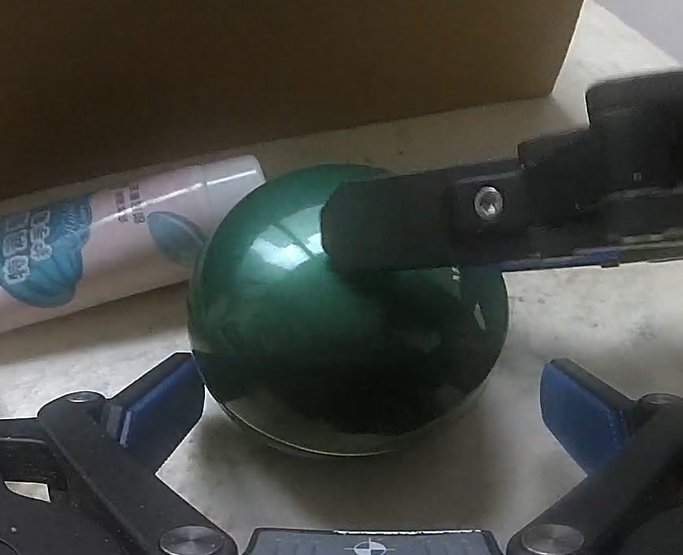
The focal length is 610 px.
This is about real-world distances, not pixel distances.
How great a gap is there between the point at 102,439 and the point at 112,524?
21 millimetres

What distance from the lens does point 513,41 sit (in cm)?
22.2

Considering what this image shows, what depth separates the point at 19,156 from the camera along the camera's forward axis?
191 millimetres

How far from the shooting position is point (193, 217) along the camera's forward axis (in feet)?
0.531

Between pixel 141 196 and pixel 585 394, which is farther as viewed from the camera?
pixel 141 196

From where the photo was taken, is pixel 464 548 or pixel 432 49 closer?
pixel 464 548

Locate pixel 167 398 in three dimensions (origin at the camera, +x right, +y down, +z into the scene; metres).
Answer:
(-0.035, 0.025, 0.117)

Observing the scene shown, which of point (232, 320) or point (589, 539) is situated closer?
point (589, 539)

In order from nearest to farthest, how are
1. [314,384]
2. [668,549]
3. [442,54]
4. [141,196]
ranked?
[668,549] → [314,384] → [141,196] → [442,54]

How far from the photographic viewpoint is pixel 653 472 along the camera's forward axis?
0.236 ft

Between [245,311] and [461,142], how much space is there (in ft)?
0.488

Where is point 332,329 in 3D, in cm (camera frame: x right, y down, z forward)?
(-0.2, 1.0, 11.2)

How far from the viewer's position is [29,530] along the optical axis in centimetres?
5.9

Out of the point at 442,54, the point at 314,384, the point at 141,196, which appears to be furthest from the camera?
the point at 442,54

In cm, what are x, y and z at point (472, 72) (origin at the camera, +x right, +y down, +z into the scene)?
(5.2, -8.2, 23.0)

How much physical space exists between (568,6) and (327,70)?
0.102 m

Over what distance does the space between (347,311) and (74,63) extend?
0.128 meters

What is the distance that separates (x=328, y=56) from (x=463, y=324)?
126mm

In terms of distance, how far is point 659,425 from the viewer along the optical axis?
85 mm

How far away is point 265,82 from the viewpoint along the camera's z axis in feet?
0.669

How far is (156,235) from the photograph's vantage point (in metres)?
0.160

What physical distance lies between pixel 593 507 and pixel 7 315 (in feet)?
0.509

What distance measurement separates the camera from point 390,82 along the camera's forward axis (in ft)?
0.728
